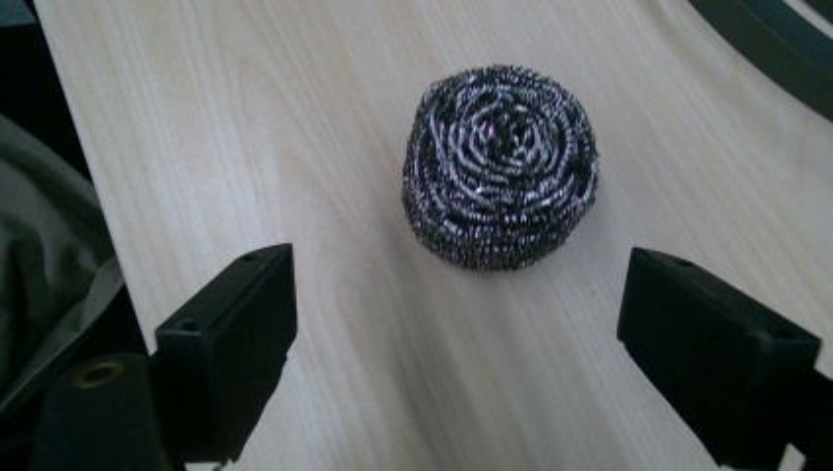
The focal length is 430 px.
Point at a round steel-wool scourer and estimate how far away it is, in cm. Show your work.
Pixel: (501, 161)
Opposite edges: (500, 67), (500, 269)
Apparent size = 269 - 67 = 202 px
Physical size ≈ 5.9 cm
Distance from the camera = focal length × physical size / apparent size = 430 × 5.9 / 202 = 12.6 cm
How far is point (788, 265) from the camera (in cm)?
14.7
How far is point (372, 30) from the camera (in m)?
0.164
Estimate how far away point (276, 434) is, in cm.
14.1
